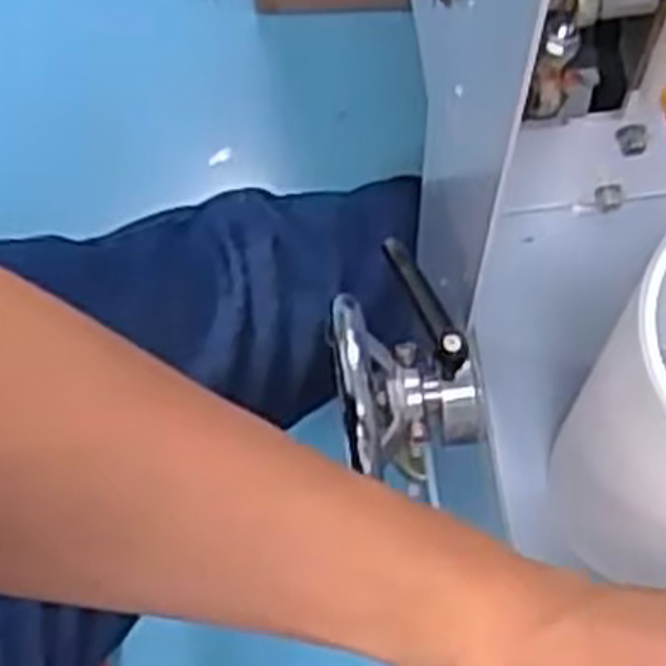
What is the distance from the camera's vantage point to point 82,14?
139.2cm

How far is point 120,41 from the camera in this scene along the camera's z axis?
1363 mm

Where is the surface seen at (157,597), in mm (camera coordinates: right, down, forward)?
(-48, 73, 348)

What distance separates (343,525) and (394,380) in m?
0.200

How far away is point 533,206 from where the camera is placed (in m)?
0.517

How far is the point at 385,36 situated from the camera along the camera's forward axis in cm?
121.8

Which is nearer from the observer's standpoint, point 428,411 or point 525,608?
point 525,608

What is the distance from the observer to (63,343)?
1.077ft

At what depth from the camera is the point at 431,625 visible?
33.5cm

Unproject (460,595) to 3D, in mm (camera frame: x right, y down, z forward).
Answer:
(35, 71, 334)

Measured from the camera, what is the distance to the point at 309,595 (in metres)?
0.338

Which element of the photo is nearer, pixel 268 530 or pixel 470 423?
pixel 268 530

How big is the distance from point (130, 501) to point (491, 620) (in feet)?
0.331

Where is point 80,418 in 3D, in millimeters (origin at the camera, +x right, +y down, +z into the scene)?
(-64, 22, 322)

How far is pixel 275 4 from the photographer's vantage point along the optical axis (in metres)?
1.213

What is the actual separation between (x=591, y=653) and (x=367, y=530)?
0.068m

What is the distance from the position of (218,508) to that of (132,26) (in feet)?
3.587

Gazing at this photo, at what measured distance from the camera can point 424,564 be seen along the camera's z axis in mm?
337
